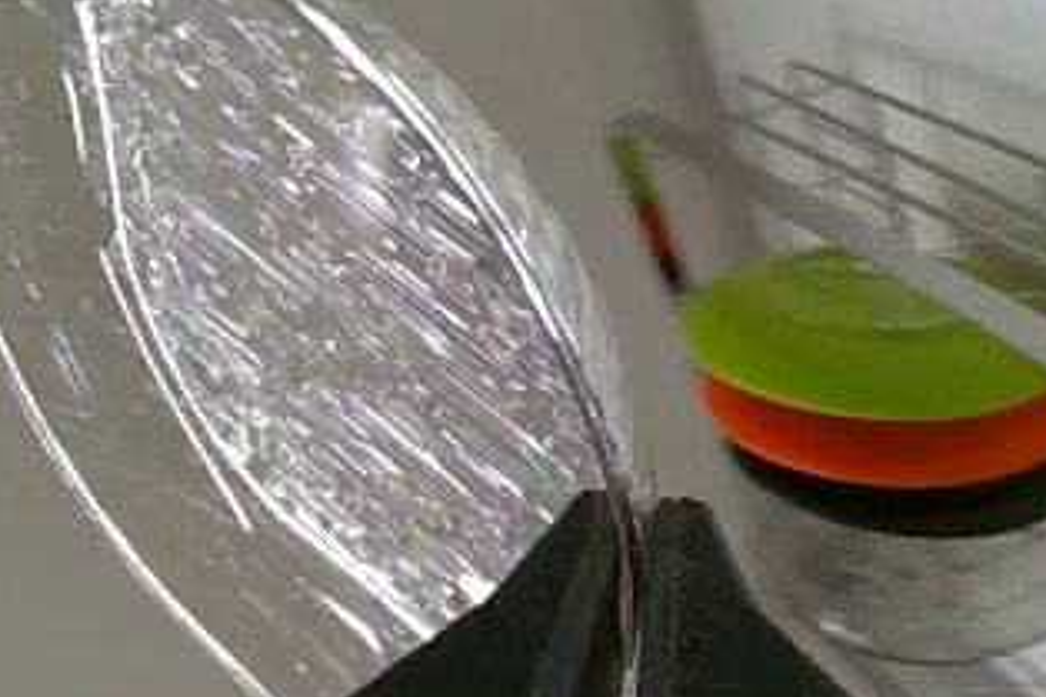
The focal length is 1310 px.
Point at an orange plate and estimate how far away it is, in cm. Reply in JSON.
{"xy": [917, 455], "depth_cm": 46.6}
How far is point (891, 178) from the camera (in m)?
0.613
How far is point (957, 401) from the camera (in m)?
0.457
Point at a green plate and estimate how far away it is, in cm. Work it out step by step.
Position in the image: (814, 331)
Opposite edges: (700, 291), (1026, 399)
Span in pixels = sqrt((1026 - 700)^2 + (399 - 291)^2) = 343 px
Physical span ≈ 13.3 cm
Depth = focal length * physical span / span in pixels = 1310 * 13.3 / 343 = 50.8 cm
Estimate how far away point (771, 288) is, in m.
0.511
